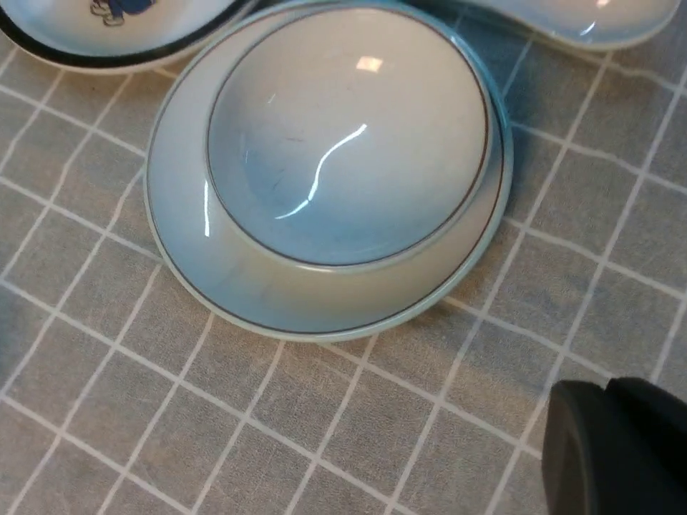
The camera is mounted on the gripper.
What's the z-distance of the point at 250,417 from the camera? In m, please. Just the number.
0.305
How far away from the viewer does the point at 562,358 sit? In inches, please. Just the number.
11.6
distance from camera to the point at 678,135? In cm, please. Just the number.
31.8
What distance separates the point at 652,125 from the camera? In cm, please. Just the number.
32.0
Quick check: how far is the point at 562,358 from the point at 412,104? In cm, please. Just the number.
14.1
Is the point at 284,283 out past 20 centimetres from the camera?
Yes
